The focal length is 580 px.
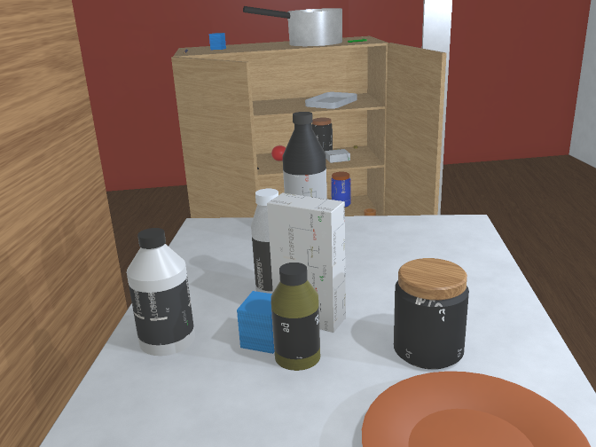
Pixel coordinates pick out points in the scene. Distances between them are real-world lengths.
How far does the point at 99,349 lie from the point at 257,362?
50.1cm

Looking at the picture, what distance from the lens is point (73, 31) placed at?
0.956 metres

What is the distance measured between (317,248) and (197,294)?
0.738 ft

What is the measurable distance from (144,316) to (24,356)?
258 millimetres

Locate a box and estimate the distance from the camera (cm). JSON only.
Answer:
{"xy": [311, 246], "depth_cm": 67.8}

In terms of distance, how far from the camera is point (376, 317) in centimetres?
73.8

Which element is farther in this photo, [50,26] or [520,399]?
[50,26]

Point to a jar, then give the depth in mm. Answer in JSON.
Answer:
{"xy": [430, 313], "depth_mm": 604}

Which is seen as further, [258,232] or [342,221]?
[258,232]

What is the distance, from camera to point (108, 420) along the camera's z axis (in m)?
0.581

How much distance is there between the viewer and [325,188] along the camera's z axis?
0.904 metres

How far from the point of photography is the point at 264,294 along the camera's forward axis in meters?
0.700

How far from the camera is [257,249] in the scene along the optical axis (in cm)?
76.4

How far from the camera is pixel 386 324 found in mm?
724

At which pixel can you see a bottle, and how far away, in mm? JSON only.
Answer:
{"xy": [295, 319], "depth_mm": 619}

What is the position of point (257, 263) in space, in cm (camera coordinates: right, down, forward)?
(-5.4, 5.4, 77.4)

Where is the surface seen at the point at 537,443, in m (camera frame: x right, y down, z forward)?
(0.216, 0.197, 0.526)

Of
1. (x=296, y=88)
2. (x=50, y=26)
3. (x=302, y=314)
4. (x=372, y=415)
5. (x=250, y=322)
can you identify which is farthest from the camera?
(x=296, y=88)

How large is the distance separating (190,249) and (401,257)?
13.42 inches

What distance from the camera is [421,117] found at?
1.889 m
